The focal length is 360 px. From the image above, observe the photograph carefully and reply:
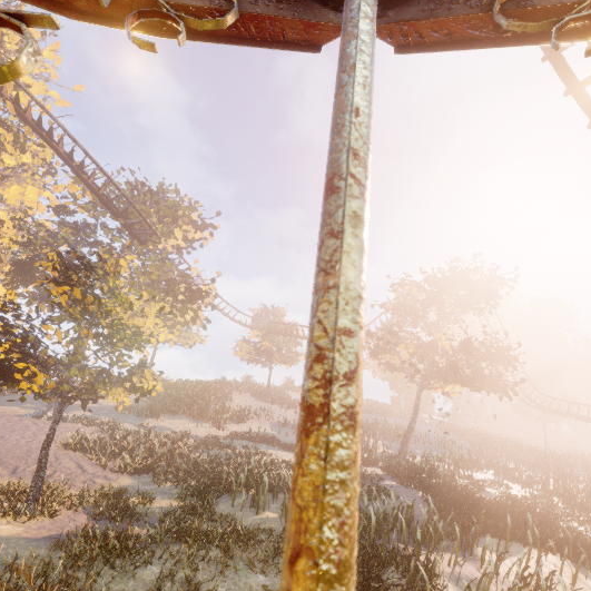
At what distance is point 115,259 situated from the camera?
12158 mm

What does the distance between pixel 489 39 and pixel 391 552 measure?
37.2 feet

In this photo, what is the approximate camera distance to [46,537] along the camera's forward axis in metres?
7.72

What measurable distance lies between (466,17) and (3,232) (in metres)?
38.8

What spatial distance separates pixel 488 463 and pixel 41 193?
44.4m

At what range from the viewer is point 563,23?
0.98 meters

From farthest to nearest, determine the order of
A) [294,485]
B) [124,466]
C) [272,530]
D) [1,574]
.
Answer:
[124,466]
[272,530]
[1,574]
[294,485]

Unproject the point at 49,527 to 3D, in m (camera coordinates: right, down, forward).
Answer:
(-5.62, 5.32, 8.52)

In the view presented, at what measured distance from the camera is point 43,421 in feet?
75.4

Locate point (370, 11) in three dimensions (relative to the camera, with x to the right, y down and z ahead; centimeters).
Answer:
(21, -80, 98)

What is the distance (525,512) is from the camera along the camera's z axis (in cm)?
1662

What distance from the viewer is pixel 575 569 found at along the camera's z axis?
10622 millimetres

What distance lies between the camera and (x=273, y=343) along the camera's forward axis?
44948 millimetres

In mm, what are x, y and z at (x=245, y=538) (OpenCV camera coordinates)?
(-1212, 6013, 8992)

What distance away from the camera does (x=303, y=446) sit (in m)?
0.52

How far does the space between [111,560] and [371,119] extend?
8.53m

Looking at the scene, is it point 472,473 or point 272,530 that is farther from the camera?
point 472,473

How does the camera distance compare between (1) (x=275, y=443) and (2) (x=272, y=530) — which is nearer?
(2) (x=272, y=530)

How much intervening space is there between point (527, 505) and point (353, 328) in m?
23.8

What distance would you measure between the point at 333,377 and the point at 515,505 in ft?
77.7

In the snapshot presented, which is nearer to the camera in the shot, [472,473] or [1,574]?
[1,574]

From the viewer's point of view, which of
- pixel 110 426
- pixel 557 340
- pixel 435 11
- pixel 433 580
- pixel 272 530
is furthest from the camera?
pixel 557 340

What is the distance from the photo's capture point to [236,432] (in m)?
28.2
